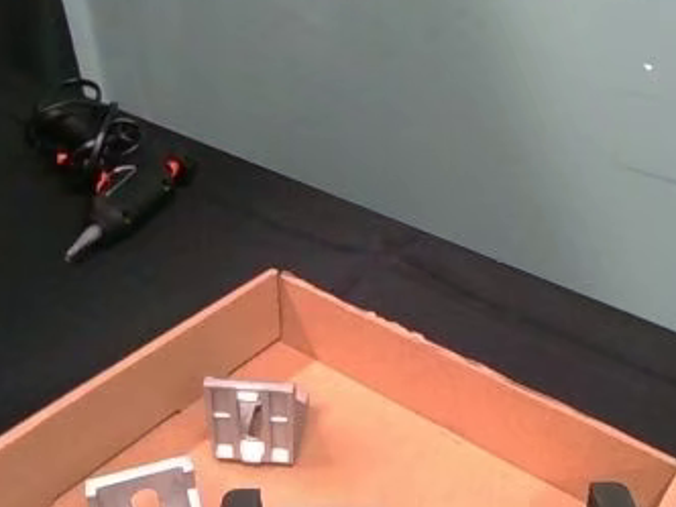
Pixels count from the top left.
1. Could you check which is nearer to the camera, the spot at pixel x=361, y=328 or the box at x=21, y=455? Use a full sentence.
Of the box at x=21, y=455 and the spot at pixel x=361, y=328, the one nearer the lens is the box at x=21, y=455.
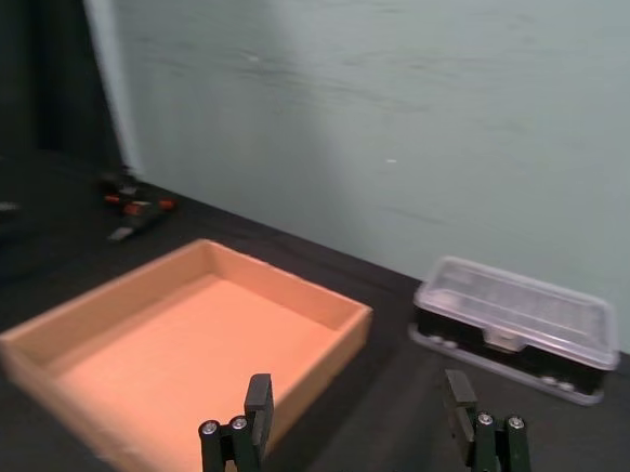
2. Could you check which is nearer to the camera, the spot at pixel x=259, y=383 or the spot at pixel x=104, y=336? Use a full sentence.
Of the spot at pixel x=104, y=336 and the spot at pixel x=259, y=383, the one nearer the lens is the spot at pixel x=259, y=383.
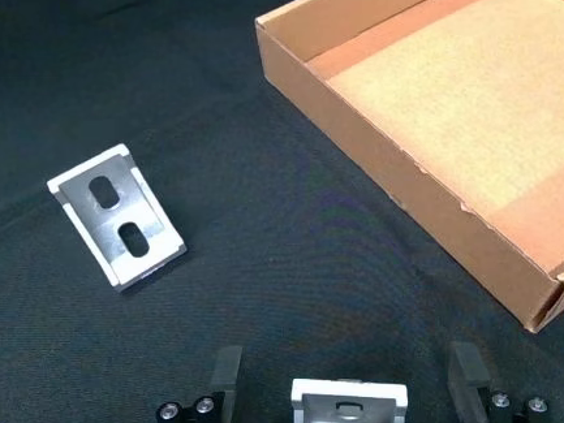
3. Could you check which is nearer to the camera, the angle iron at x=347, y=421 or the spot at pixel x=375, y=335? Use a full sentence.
Of the spot at pixel x=375, y=335 and the angle iron at x=347, y=421, the one nearer the lens is the angle iron at x=347, y=421.
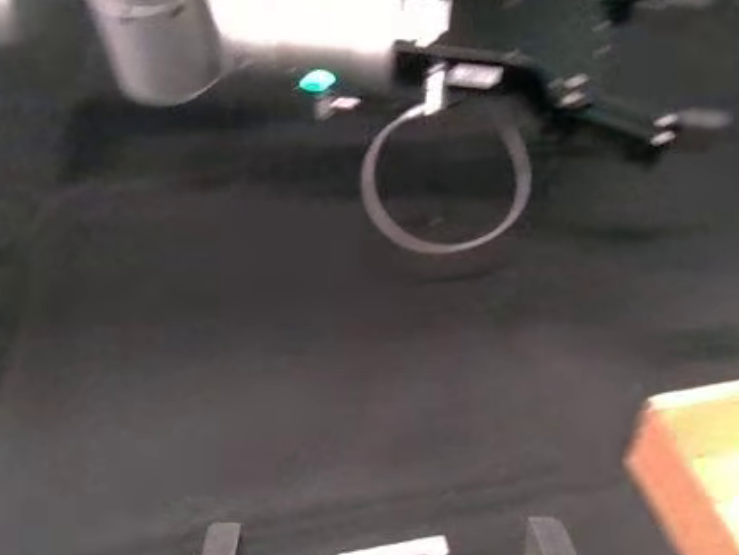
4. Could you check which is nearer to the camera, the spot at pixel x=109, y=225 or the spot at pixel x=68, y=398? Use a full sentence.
Of the spot at pixel x=68, y=398 and the spot at pixel x=109, y=225, the one nearer the lens is the spot at pixel x=68, y=398.
